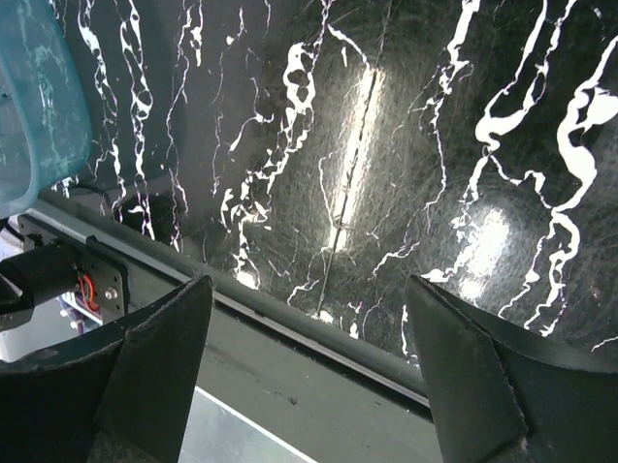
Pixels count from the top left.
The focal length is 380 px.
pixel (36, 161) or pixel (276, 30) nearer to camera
pixel (276, 30)
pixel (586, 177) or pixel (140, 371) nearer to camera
pixel (140, 371)
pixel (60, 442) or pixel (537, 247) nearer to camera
pixel (60, 442)
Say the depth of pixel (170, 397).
~10.6 centimetres
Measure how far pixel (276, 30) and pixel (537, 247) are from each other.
~21.5 centimetres
